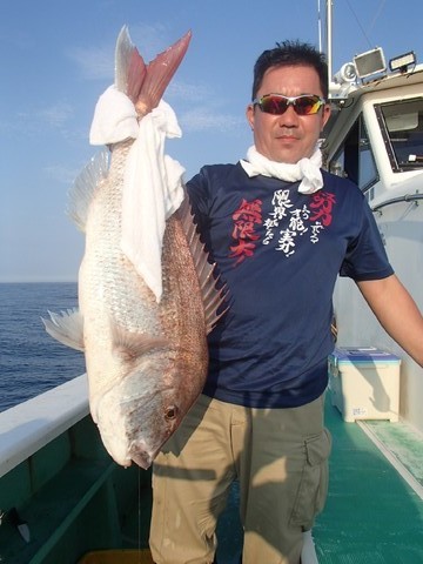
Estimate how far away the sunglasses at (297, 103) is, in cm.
98.2
